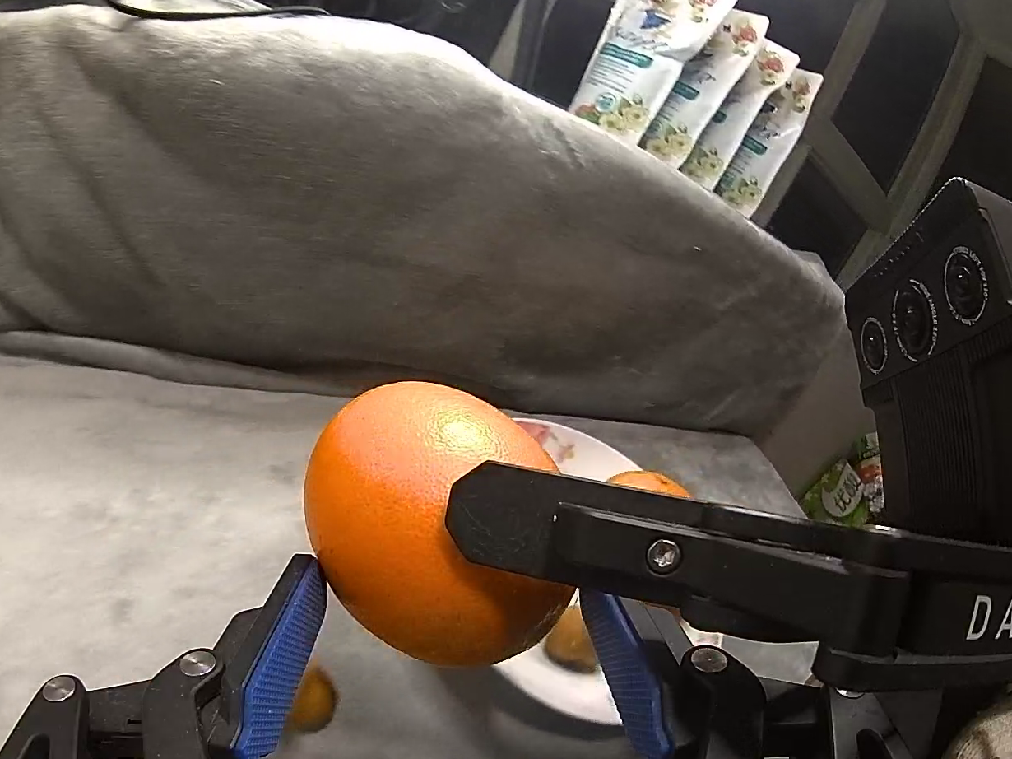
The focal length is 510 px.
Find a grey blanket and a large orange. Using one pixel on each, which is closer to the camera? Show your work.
Grey blanket: at (328, 200), depth ~ 21.1 cm
Large orange: at (387, 460), depth ~ 10.4 cm
Comparison: 10.4 < 21.1
Answer: large orange
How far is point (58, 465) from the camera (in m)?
0.185
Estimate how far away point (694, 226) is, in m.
0.286
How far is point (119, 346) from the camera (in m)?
0.240
